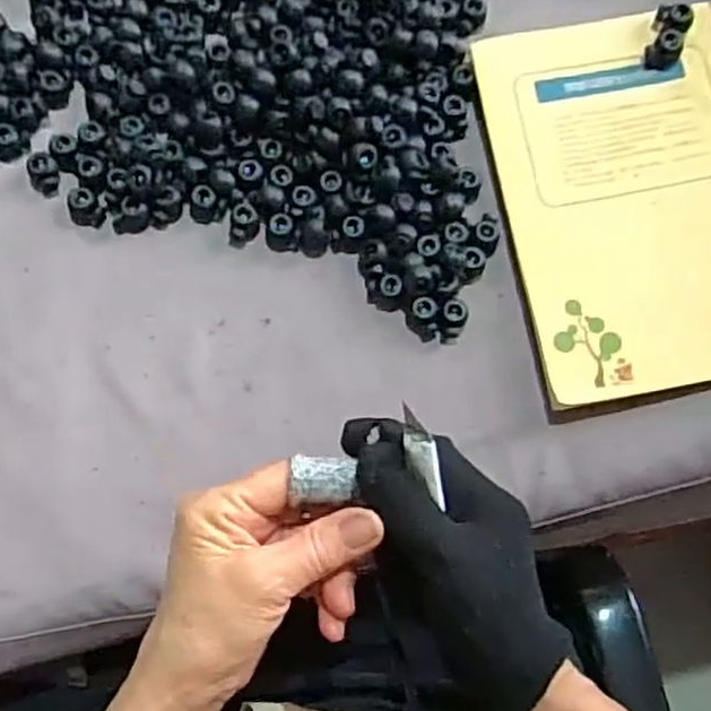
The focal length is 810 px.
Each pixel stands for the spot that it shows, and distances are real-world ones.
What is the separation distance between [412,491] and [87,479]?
0.18 metres

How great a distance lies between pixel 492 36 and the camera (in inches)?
19.15

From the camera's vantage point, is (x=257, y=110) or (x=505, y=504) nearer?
(x=505, y=504)

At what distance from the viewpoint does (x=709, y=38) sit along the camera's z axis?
1.573ft

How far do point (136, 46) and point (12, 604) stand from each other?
299 millimetres

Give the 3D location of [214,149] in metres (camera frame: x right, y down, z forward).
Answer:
(-0.074, -0.104, 0.453)

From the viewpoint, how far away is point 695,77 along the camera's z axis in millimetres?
473

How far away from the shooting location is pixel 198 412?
42.0cm

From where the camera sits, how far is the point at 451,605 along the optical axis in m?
0.32

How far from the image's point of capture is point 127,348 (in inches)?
16.93

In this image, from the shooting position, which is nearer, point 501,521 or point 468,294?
point 501,521

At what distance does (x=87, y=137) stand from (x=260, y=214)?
0.10m

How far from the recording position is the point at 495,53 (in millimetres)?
479

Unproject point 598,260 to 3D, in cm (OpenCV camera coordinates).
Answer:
(12.7, -4.7, 43.9)

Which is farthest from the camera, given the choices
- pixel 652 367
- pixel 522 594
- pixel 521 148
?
pixel 521 148

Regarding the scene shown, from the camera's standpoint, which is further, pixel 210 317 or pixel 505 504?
pixel 210 317

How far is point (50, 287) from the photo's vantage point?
43.7 centimetres

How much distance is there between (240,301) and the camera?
439mm

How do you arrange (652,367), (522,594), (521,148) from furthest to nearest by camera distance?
(521,148), (652,367), (522,594)

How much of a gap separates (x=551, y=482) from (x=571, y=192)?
0.506ft

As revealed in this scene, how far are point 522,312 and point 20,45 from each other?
30.3 centimetres

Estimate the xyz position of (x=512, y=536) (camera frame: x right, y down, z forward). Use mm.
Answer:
(67, 77, 334)

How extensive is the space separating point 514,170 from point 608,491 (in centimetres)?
17.8
